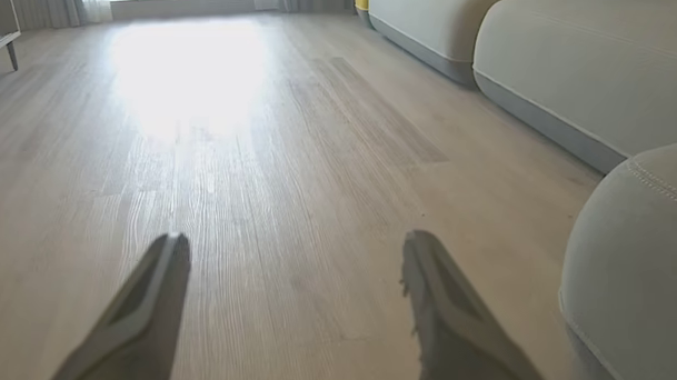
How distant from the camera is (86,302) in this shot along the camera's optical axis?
92.0cm

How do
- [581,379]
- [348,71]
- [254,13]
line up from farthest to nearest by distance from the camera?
[254,13]
[348,71]
[581,379]

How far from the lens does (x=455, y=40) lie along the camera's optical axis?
1892mm

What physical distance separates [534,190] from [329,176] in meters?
0.48

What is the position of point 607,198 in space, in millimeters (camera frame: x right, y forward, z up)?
(306, 638, -10)

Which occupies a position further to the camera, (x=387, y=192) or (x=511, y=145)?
(x=511, y=145)

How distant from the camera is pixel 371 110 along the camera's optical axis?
70.02 inches

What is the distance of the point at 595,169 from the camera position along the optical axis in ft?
4.54

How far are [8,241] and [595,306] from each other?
1.08 metres

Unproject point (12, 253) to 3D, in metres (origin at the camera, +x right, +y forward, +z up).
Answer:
(-0.648, 1.056, -0.128)

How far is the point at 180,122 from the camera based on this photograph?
1711mm

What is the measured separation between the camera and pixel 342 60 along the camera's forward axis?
237.4 centimetres

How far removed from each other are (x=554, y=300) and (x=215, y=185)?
786mm

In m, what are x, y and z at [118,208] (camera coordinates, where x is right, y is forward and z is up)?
(-0.499, 1.218, -0.042)

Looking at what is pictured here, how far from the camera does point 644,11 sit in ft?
4.31

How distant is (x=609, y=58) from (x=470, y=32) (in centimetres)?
70.4

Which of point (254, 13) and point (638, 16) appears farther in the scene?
point (254, 13)

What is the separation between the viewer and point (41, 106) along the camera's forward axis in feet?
6.18

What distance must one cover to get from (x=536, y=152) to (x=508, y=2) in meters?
0.48

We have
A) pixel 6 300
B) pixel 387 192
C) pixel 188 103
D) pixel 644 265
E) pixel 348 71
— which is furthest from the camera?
pixel 348 71

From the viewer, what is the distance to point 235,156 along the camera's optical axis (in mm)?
1476

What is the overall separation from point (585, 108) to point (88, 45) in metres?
2.46
